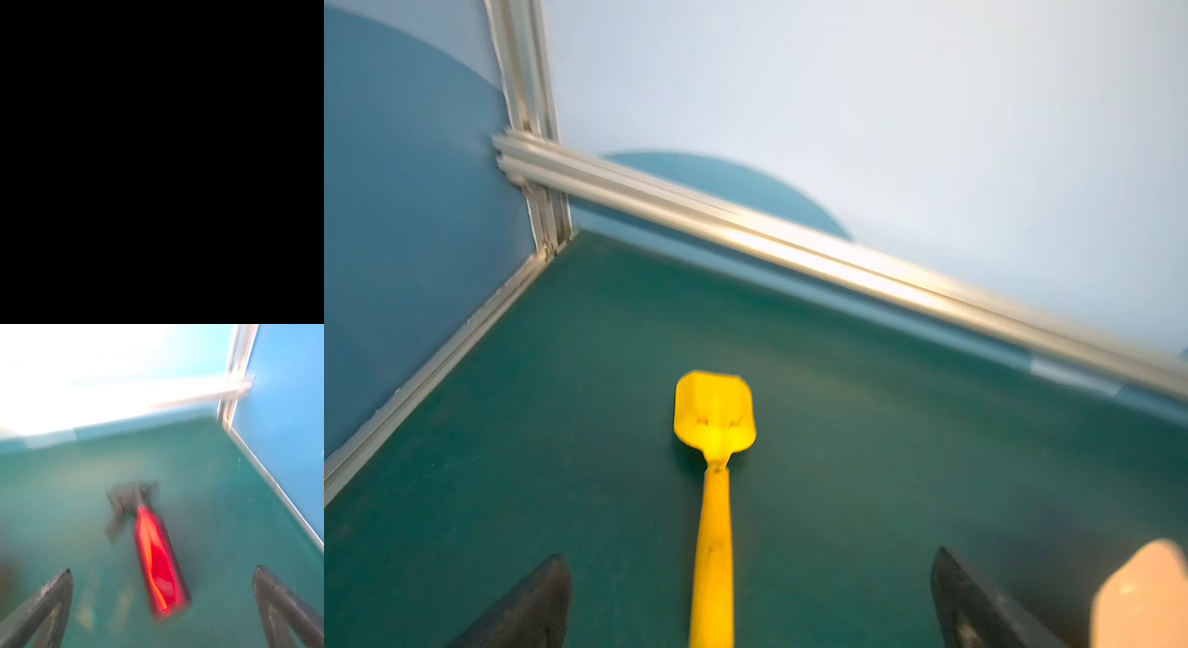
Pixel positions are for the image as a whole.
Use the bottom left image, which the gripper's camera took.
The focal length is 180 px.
Is the bottle at (158, 562) less than 2.5 in away from the gripper tips or not?
A. Yes B. No
B. No
